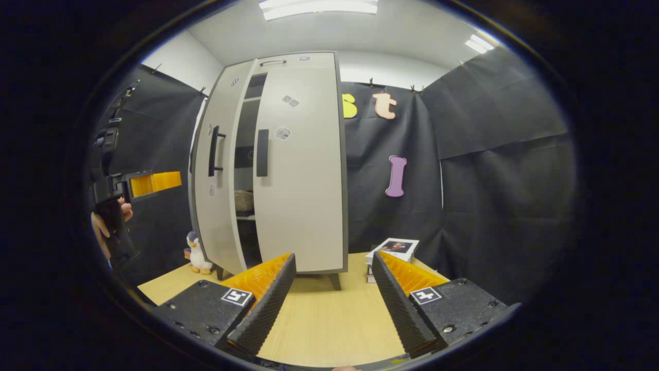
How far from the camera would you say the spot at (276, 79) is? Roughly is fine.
0.44 m
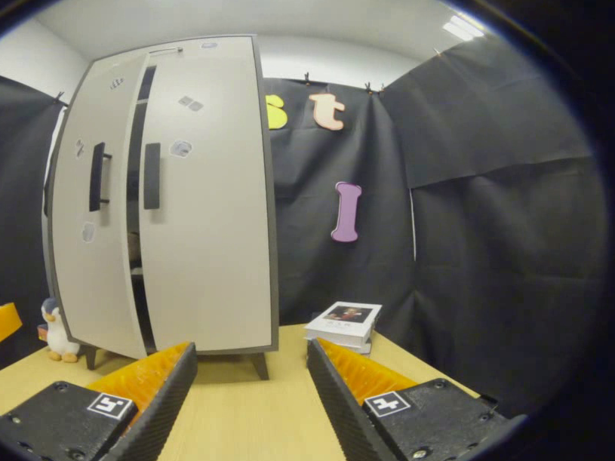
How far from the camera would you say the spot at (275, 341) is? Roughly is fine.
0.49 m
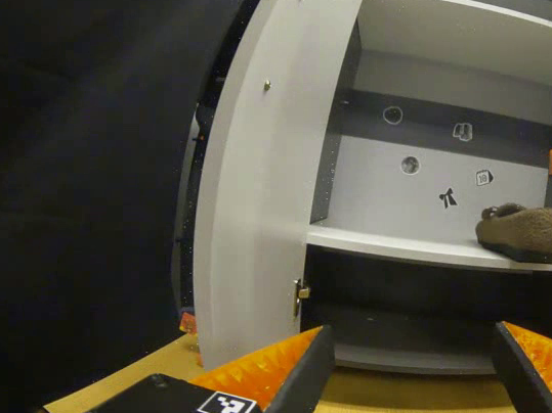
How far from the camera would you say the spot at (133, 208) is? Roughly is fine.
0.87 m
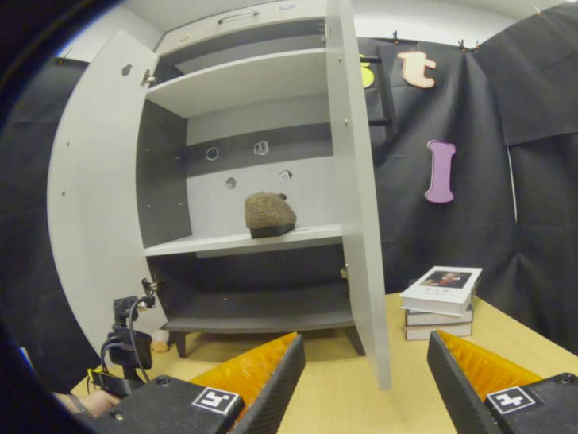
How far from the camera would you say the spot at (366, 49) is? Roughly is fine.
0.94 m
